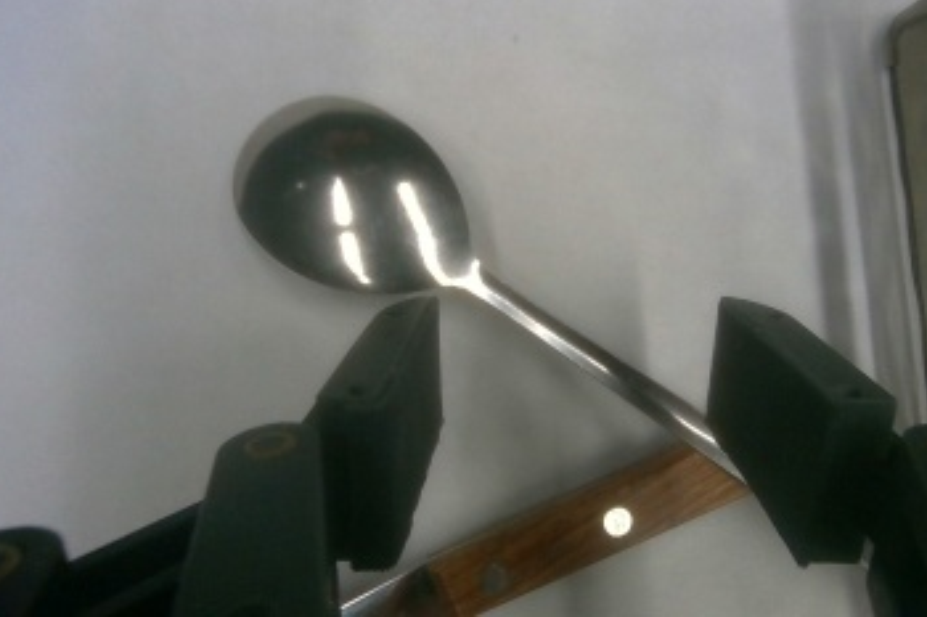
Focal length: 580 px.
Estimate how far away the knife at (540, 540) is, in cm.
11.4
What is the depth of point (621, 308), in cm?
12.9
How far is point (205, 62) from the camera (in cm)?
11.8
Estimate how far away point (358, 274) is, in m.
0.114
